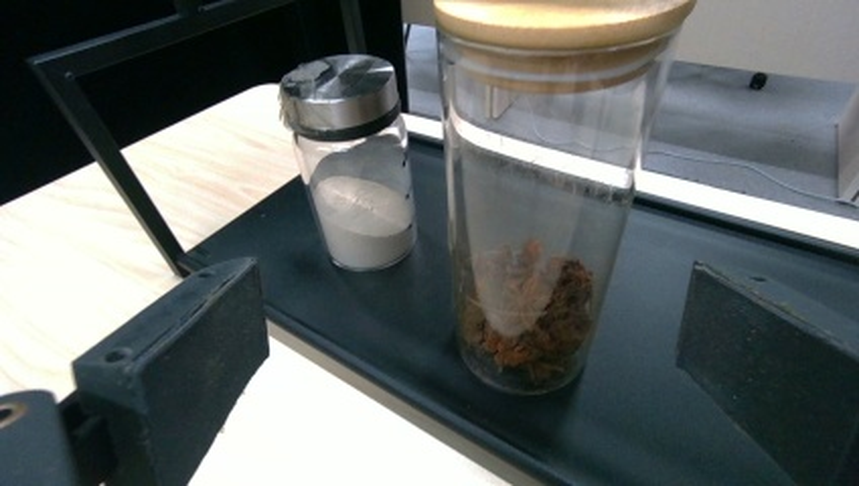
If the round wooden lid @ x=517, y=25 stays put, which way does the jar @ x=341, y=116 go to reach it, right or left?
Right.
To place the metal lid @ x=339, y=90 at the round wooden lid @ x=517, y=25, which direction across the image would it travel, left or right?
Right.
is the jar more than 7 centimetres across
Write 1 for yes and 0 for no.
0
If a person carried the jar to the round wooden lid @ x=517, y=25, would they be moving it farther from the camera or closer to the camera?
Closer.
Looking at this image, is the metal lid @ x=339, y=90 narrow enough for a gripper whose fingers open to 10 centimetres? Write 1 for yes and 0 for no.
1
